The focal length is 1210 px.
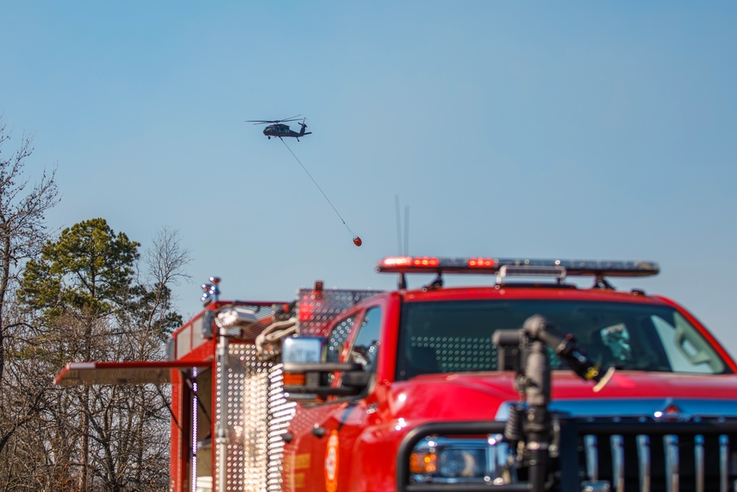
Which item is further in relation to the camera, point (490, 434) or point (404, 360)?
point (404, 360)

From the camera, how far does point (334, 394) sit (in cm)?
583

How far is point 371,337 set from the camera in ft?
20.5

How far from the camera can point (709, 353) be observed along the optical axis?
6.14 m

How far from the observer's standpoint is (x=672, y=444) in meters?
4.47

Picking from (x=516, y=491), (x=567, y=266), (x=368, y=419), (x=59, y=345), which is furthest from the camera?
(x=59, y=345)

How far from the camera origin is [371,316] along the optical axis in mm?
6363

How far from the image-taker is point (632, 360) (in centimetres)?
601

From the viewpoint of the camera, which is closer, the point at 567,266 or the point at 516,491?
the point at 516,491

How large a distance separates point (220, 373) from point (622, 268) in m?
3.53

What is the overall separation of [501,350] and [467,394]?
0.80 metres

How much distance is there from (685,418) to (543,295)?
1744mm

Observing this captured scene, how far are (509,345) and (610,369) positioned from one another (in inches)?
18.3

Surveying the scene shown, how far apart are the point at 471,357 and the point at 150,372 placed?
19.2 ft

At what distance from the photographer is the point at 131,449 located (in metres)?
39.5

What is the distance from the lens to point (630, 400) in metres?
4.62

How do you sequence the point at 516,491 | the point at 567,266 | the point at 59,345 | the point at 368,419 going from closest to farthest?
the point at 516,491 → the point at 368,419 → the point at 567,266 → the point at 59,345

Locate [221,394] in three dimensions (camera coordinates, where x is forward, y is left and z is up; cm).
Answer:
(900, 110, -110)

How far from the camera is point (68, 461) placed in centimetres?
3807

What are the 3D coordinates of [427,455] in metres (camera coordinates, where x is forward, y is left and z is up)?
(4.55, -0.22, -0.79)

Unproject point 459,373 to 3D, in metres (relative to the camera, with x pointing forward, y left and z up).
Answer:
(5.68, -0.42, -0.60)

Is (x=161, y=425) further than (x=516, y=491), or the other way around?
(x=161, y=425)

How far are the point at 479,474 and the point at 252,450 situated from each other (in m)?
4.45
